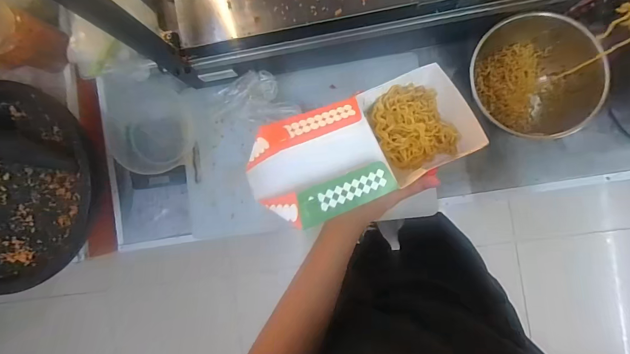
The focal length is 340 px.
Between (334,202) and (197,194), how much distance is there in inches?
15.63

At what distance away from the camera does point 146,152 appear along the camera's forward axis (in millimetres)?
635

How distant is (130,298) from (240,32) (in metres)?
1.27

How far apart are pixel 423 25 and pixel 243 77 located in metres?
0.30

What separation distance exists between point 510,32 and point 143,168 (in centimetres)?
67.8

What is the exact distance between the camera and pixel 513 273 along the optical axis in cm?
135.0

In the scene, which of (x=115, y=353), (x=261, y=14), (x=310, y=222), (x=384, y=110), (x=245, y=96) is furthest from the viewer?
(x=115, y=353)

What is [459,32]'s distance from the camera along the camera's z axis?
531 mm

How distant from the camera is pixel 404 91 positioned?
1.283 ft

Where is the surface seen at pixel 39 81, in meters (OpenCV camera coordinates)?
(-0.517, -0.179, 0.638)

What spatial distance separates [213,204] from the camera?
64.4 centimetres

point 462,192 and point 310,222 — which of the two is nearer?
point 310,222

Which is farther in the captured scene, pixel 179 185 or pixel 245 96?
pixel 179 185

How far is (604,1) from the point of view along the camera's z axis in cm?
49.1

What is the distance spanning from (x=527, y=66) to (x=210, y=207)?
23.52 inches

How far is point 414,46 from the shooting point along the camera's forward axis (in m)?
0.57

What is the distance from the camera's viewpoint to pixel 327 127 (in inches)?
13.28

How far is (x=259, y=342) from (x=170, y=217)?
33.9 cm

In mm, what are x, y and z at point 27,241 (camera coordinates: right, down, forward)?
(-523, 116, 617)

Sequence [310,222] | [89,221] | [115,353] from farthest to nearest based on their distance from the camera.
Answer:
[115,353], [89,221], [310,222]

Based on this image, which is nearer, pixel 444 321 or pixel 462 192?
pixel 444 321

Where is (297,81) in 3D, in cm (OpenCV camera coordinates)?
(-3.0, -16.5, 58.6)

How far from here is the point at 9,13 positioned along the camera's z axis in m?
0.54
